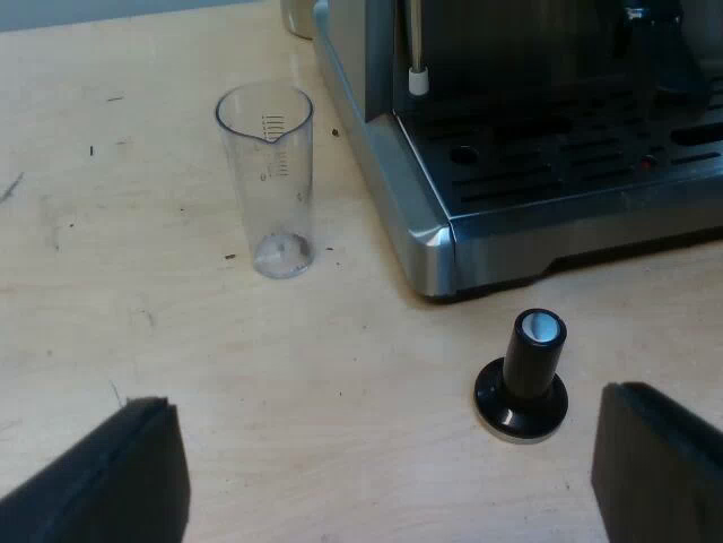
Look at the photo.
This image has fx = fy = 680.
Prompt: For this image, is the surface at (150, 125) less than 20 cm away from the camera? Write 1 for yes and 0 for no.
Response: 0

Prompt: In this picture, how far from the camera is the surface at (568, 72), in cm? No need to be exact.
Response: 48 cm

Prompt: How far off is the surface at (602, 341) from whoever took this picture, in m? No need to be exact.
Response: 0.41 m

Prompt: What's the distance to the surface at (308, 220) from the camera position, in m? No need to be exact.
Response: 0.42 m

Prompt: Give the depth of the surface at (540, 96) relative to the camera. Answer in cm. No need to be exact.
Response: 48 cm

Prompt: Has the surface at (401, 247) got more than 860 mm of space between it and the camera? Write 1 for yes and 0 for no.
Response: 0

